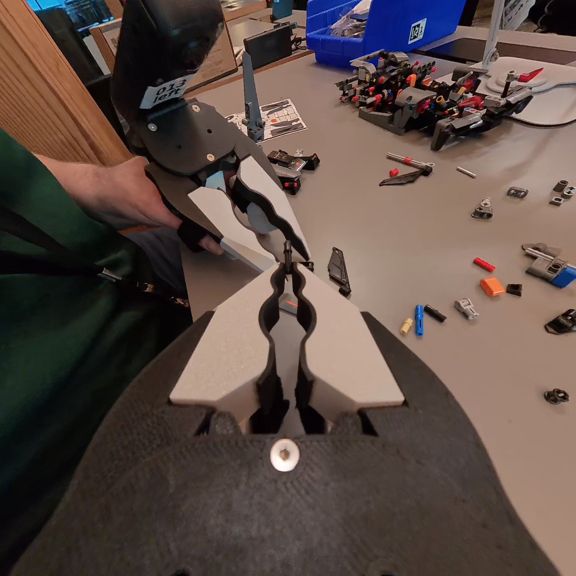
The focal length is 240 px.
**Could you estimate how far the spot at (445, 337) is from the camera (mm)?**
175 mm

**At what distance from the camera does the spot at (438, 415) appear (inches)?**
2.4 in

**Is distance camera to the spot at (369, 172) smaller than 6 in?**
no

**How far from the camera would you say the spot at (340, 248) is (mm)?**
242 mm

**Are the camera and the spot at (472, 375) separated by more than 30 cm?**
no

